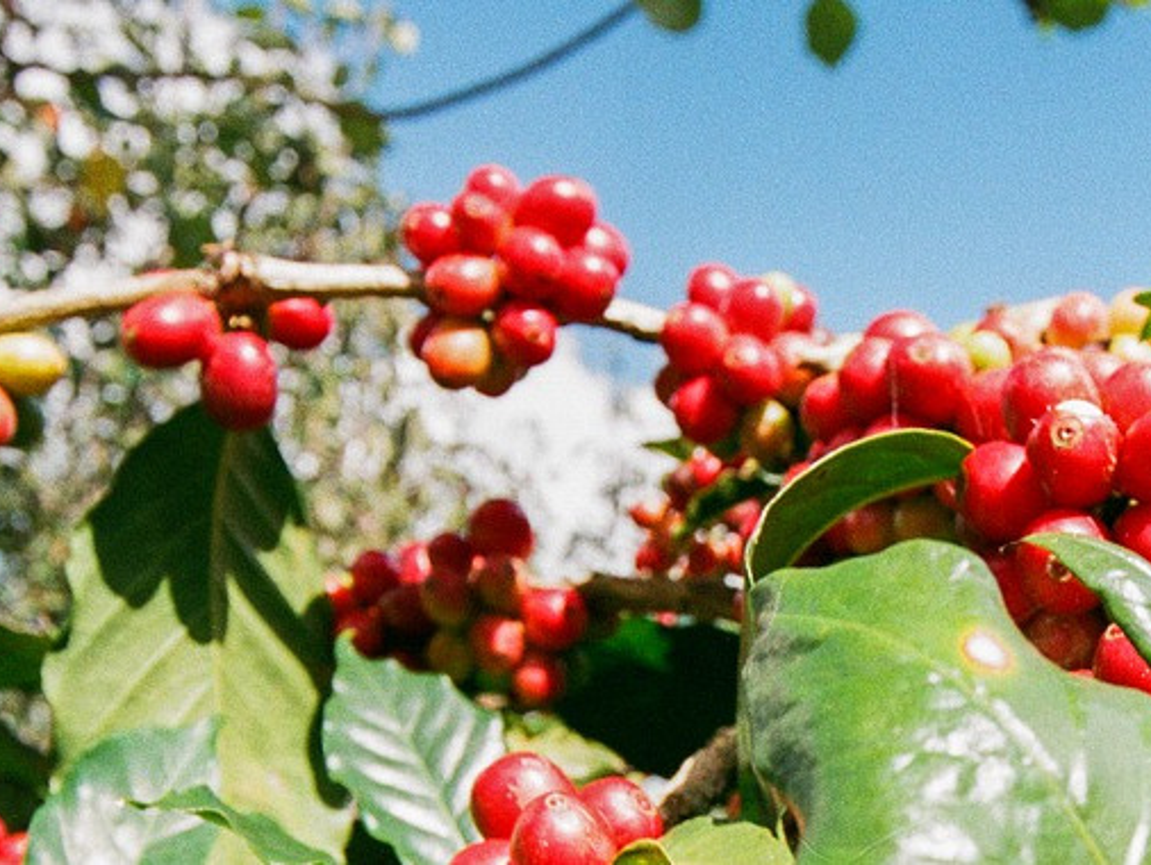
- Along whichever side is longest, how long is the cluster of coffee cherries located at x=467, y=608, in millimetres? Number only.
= 50
